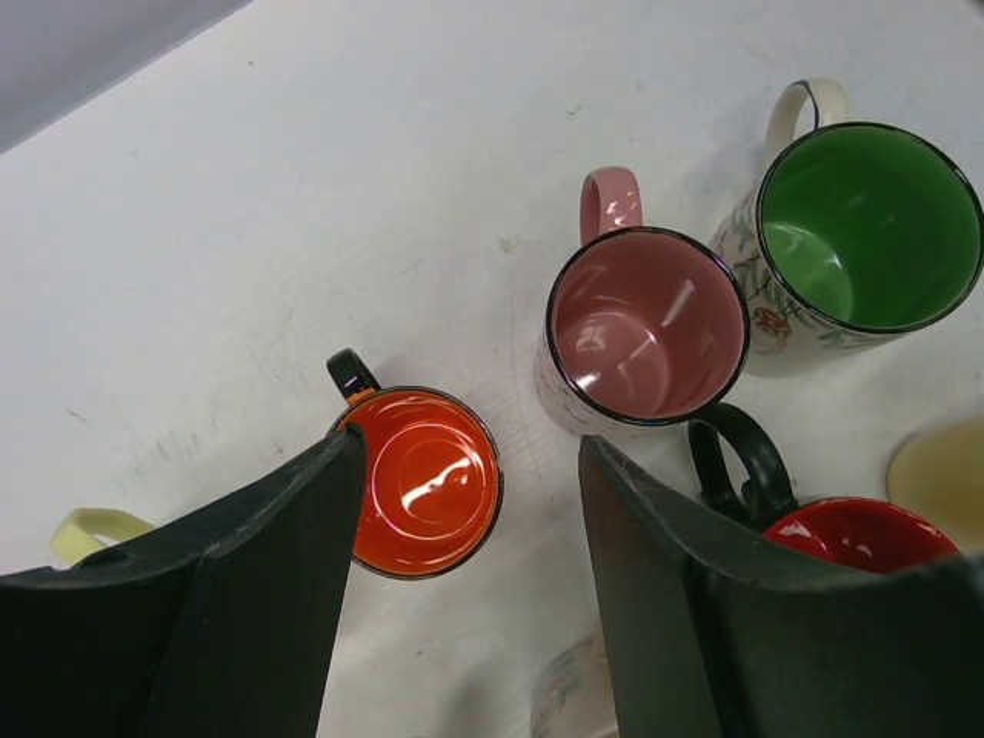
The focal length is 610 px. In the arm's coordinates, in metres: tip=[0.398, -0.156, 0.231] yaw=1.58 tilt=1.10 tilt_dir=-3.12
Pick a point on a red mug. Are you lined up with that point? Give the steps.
Red mug: at (866, 534)
Going straight down, the gripper lands at: (489, 474)
Error right in the picture ~ 0.174 m
Error up in the picture ~ -0.026 m
Picture right, in the arm's axes = (cos(yaw), sin(yaw)) = (cos(1.58), sin(1.58)) = (-0.009, 1.000)
Picture up, in the arm's axes = (-sin(yaw), cos(yaw)) = (-1.000, -0.009)
Move = error right * picture right + error up * picture up = 0.174 * (-0.009, 1.000) + (-0.026) * (-1.000, -0.009) = (0.024, 0.174) m
Goal = tip + move = (0.398, -0.156) + (0.024, 0.174) = (0.422, 0.018) m
Length of the move = sqrt(0.024**2 + 0.174**2) = 0.176 m
Lined up (within 0.02 m)? 0.176 >= 0.02, so no
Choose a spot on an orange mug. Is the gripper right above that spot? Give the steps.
Orange mug: at (432, 500)
Going straight down, the gripper lands at: (489, 474)
Error right in the picture ~ -0.035 m
Error up in the picture ~ -0.012 m
Picture right, in the arm's axes = (cos(yaw), sin(yaw)) = (cos(1.58), sin(1.58)) = (-0.009, 1.000)
Picture up, in the arm's axes = (-sin(yaw), cos(yaw)) = (-1.000, -0.009)
Move = error right * picture right + error up * picture up = -0.035 * (-0.009, 1.000) + (-0.012) * (-1.000, -0.009) = (0.012, -0.035) m
Goal = tip + move = (0.398, -0.156) + (0.012, -0.035) = (0.410, -0.191) m
Length of the move = sqrt(0.012**2 + (-0.035)**2) = 0.037 m
Lined up (within 0.02 m)? 0.037 >= 0.02, so no
